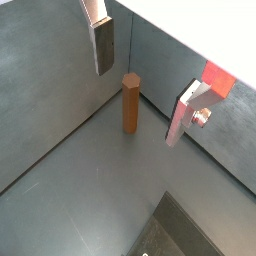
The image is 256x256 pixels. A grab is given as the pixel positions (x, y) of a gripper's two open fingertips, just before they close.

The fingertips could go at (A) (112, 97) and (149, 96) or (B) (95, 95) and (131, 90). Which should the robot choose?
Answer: A

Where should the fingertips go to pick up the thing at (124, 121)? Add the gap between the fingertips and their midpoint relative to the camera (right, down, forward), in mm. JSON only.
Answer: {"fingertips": [[116, 96], [144, 97]], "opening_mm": 54, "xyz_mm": [11, -46, 299]}

